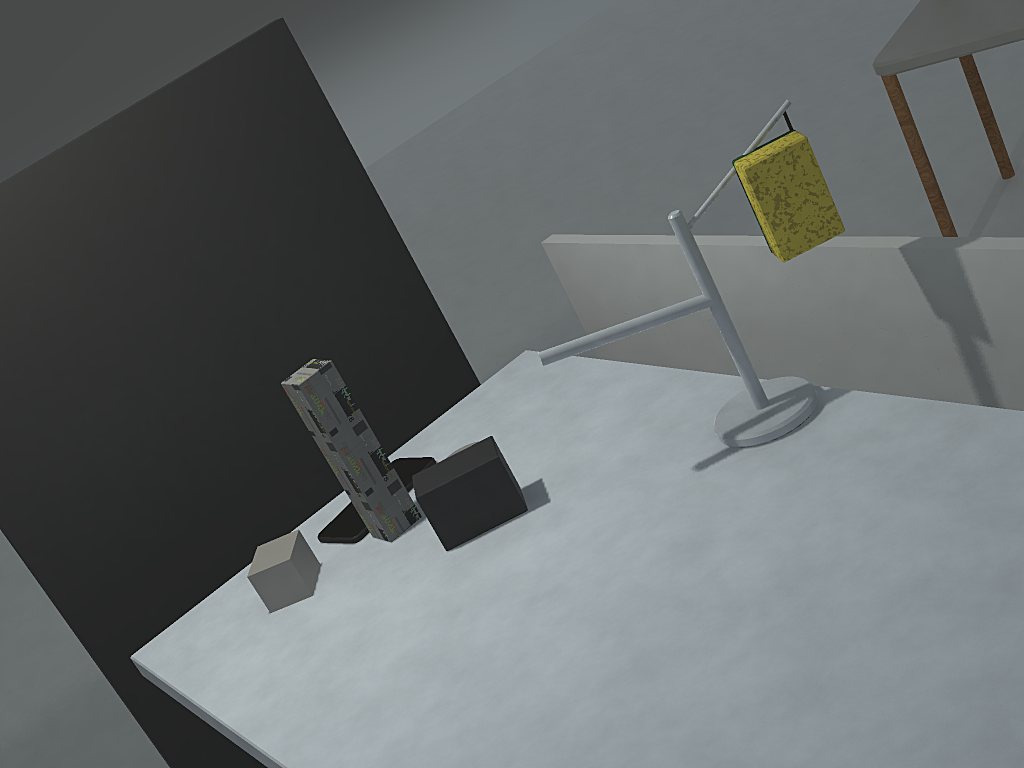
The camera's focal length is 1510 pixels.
distance the block at pixel (284, 571) to the sponge at pixel (788, 195):
65 cm
the box at pixel (351, 449) distance from viewpoint:
158 cm
point (400, 438) rearward offset from the block at pixel (284, 571):
48 cm
